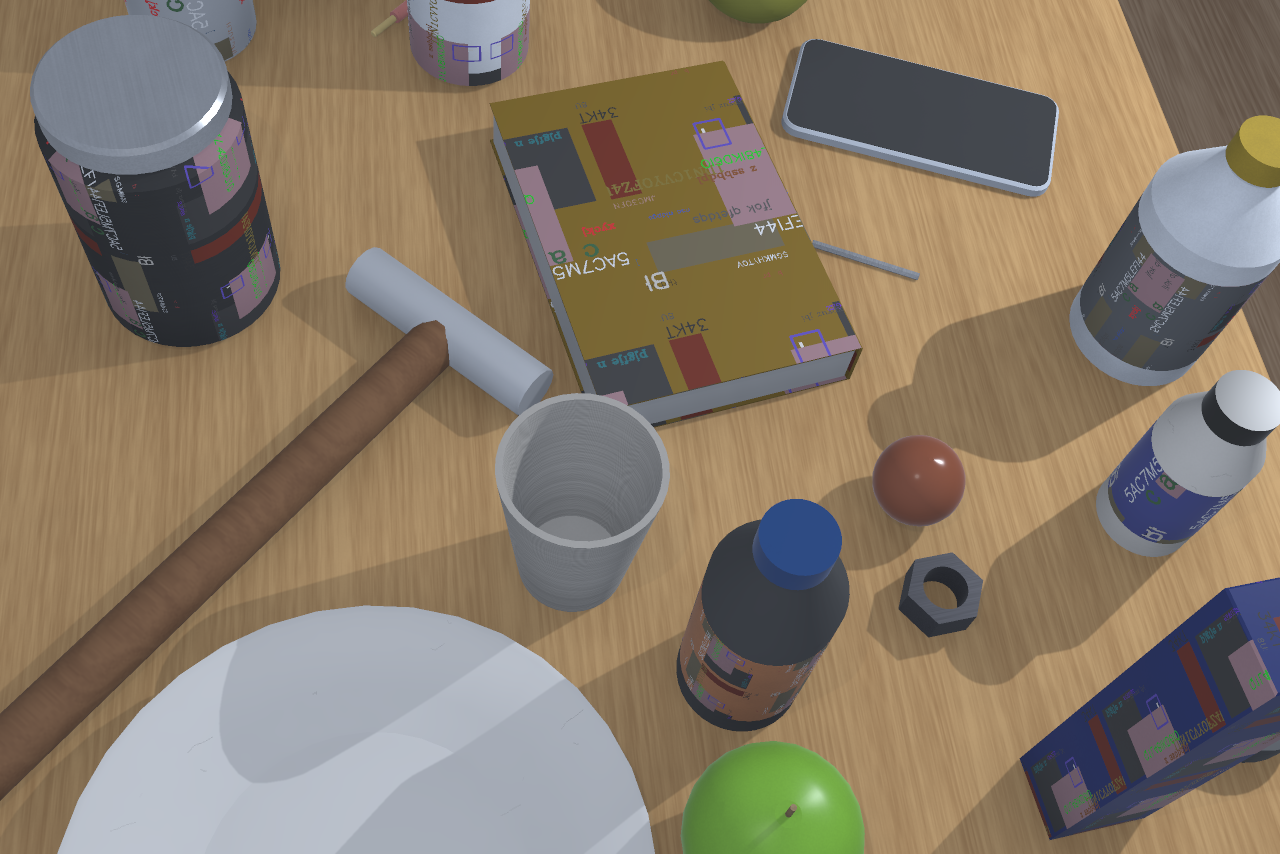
### Measure the straight-line distance from the book at pixel (x=670, y=245) to pixel (x=1098, y=274).
Around 216 mm, point to point.

### whats closer to the camera the cup at pixel (x=579, y=495) or the plug at pixel (x=393, y=18)
The cup is closest.

### What depth would a depth sensor at the camera report for the bottle at pixel (x=1184, y=259)?
615 mm, roughly.

### Can you measure pixel (x=639, y=336) to the plug at pixel (x=393, y=18)?
They're about 264 mm apart.

### Could you estimate how far the book at pixel (x=670, y=245) is from the camera?
I'd estimate 676 mm.

### Between the cup at pixel (x=579, y=495) and the bottle at pixel (x=1184, y=259), what's the distance?
Somewhere around 296 mm.

